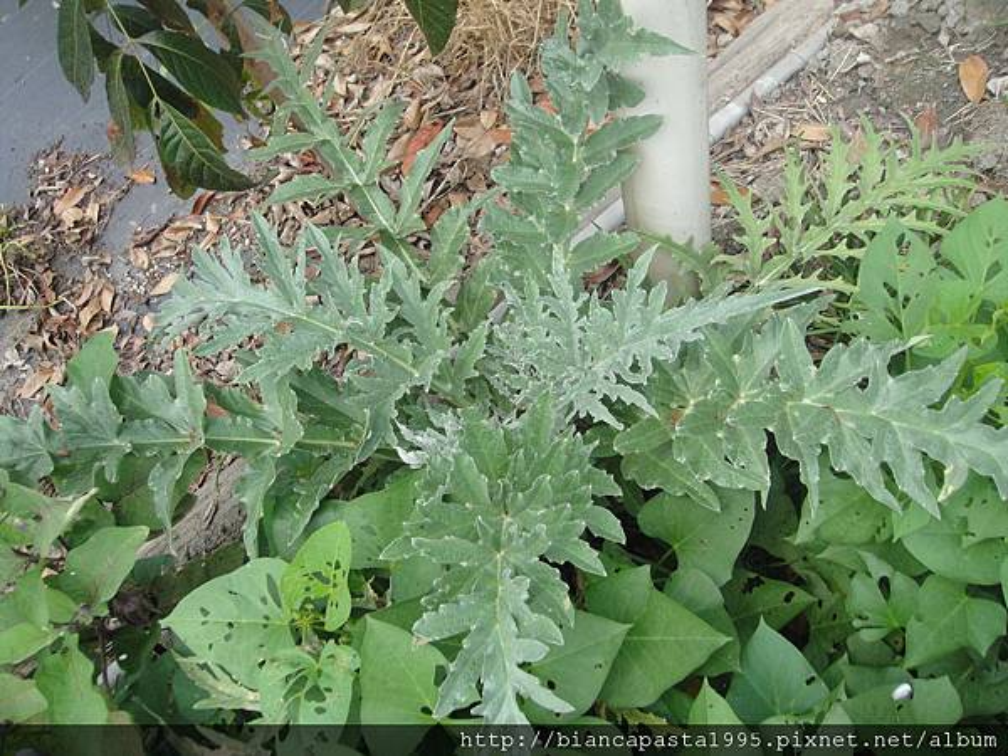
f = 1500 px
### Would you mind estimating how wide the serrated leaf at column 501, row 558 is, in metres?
0.158 metres.

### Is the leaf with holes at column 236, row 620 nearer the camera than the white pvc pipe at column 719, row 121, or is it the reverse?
The leaf with holes.

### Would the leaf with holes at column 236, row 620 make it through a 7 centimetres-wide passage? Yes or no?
No.

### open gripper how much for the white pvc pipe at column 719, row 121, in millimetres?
26 millimetres.

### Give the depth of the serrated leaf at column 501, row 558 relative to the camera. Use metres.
1.135 metres.

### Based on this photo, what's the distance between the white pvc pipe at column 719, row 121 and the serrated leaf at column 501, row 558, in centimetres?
85.3 centimetres.

